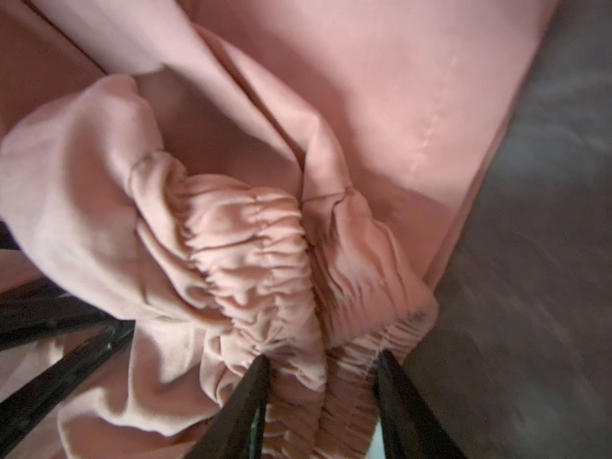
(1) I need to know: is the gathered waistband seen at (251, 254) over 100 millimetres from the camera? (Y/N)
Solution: N
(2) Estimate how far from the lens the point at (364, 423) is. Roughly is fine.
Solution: 91 millimetres
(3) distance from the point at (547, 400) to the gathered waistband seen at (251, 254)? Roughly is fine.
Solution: 100 millimetres
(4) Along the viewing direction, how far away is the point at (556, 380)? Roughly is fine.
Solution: 75 millimetres
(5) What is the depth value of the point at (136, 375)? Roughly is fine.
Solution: 100 millimetres
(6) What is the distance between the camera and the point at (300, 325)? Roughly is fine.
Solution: 83 millimetres
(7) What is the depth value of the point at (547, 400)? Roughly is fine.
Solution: 76 millimetres
